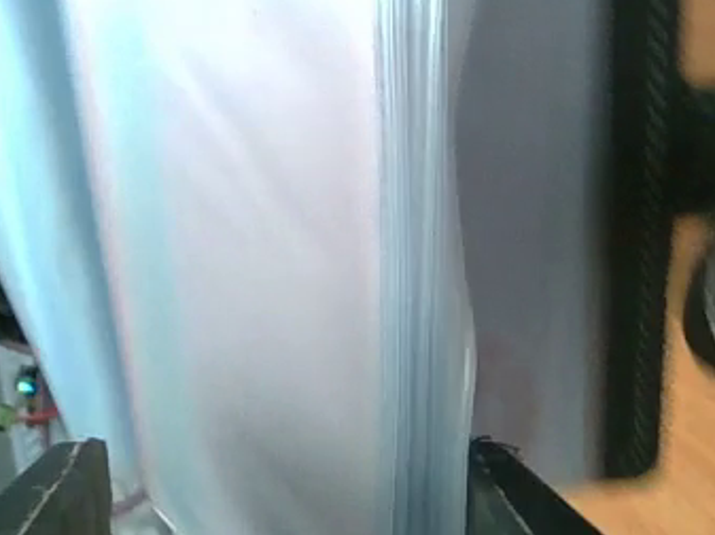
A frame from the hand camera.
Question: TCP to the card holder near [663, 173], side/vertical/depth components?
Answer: 5.2 centimetres right, 2.5 centimetres up, 3.2 centimetres forward.

